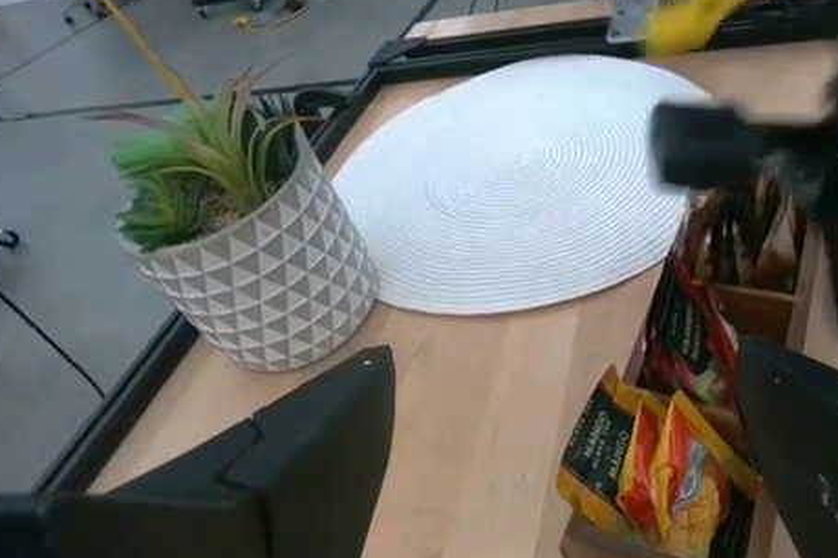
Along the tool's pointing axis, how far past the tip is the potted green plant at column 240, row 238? 23 cm.
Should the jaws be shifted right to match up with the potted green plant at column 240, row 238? No.
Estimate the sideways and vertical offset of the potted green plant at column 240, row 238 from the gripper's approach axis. 16 cm to the left / 5 cm down.
